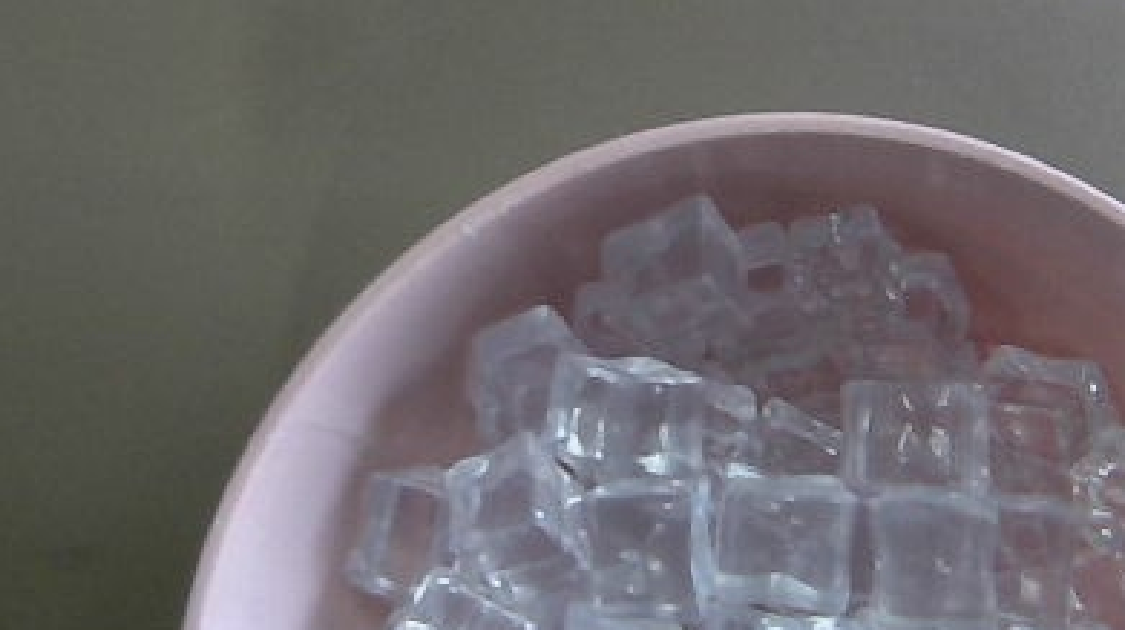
From this photo, how wide is the ice at x=781, y=527? Answer in a sentence. For the ice at x=781, y=527, the width is 2.6 centimetres.
